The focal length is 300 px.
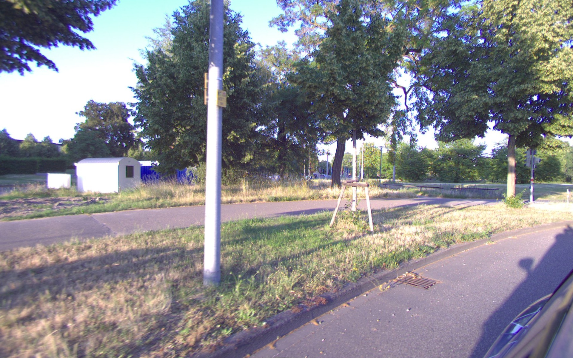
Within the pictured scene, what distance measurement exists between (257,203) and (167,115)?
5405 millimetres

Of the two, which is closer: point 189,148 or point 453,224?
point 453,224

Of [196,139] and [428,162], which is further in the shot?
[428,162]

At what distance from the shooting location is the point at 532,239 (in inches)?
283

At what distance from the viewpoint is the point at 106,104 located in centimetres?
6648

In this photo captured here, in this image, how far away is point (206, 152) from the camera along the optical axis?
14119 mm

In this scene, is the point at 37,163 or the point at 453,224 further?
the point at 37,163

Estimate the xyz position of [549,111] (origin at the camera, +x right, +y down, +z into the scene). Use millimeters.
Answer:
(11203, -2590, 12450)

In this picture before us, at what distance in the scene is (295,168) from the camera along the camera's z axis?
28198 millimetres

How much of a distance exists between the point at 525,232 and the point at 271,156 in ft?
78.9

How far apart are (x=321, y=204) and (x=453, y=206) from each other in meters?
6.01

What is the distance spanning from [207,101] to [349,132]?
4371 millimetres

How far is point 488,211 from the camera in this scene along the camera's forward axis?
11.4 meters

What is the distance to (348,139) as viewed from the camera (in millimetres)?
8429

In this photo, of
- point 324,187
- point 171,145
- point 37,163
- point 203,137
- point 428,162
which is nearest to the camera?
point 203,137

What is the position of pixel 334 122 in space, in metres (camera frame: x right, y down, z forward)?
(1.24, -1.21, 7.00)

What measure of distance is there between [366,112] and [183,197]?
362 inches

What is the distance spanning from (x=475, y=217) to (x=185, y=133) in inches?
450

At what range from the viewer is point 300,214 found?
413 inches

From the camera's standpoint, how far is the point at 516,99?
12885 mm

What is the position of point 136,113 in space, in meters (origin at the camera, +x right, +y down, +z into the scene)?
(-6.41, -2.63, 13.00)

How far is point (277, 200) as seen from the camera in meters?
14.1

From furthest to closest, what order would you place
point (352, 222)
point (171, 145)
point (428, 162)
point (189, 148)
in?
point (428, 162) > point (171, 145) > point (189, 148) > point (352, 222)
